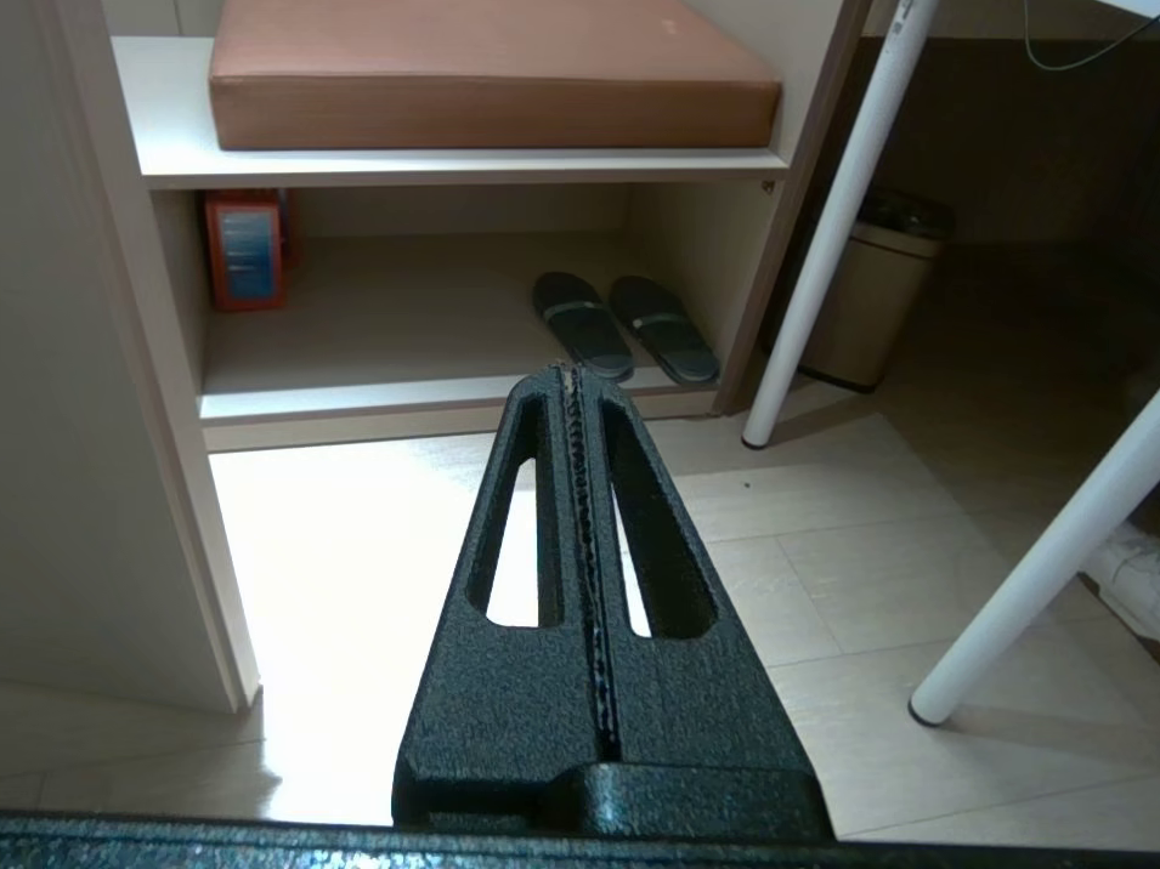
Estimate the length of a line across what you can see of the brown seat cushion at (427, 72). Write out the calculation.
Real size ≈ 68.1 cm
Edges: (210, 72), (771, 72)
Size in the image = 771 - 210 = 561 px
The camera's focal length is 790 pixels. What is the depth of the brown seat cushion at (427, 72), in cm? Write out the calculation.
Distance from the camera = focal length × real size / size in the image = 790 × 68.1 / 561 = 95.9 cm
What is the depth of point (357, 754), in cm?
86.3
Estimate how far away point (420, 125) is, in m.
0.92
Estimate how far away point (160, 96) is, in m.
1.00
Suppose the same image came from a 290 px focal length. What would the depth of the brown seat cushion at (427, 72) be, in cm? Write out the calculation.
Distance from the camera = focal length × real size / size in the image = 290 × 68.1 / 561 = 35.2 cm
